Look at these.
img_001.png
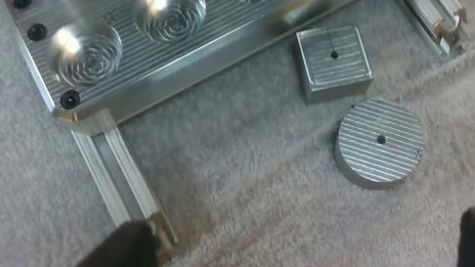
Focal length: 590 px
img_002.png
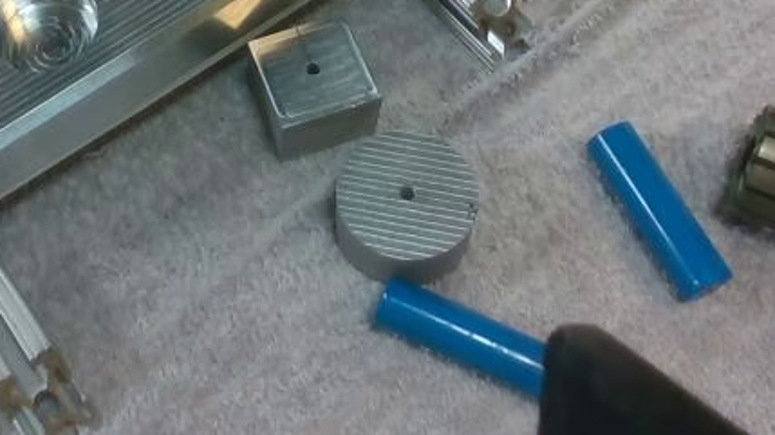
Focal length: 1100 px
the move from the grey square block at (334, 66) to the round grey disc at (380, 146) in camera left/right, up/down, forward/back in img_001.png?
Right by 25 millimeters, then down by 46 millimeters, then back by 17 millimeters.
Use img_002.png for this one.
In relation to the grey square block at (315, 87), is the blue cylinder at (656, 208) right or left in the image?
Right.
